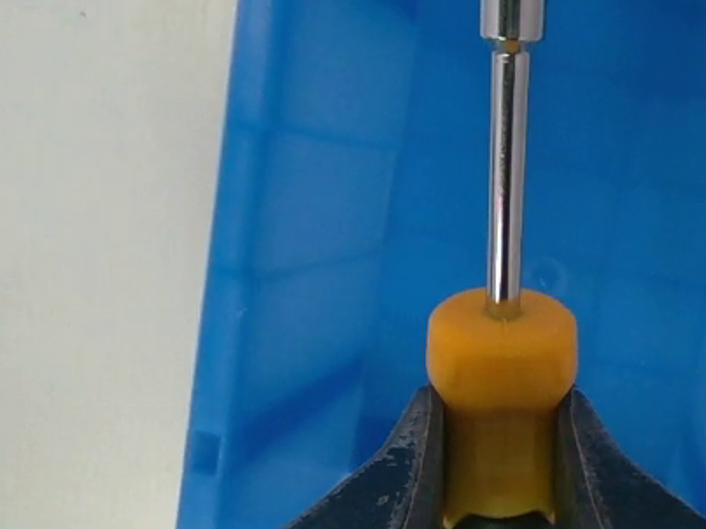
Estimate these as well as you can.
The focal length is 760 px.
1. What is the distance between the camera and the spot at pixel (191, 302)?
0.325m.
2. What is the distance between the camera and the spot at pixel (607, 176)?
0.264m.
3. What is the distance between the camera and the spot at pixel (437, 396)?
0.131m.
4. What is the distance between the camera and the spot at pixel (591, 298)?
0.270m.
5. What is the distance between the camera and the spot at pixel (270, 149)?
0.194m.
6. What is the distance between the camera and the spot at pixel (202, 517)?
0.205m.
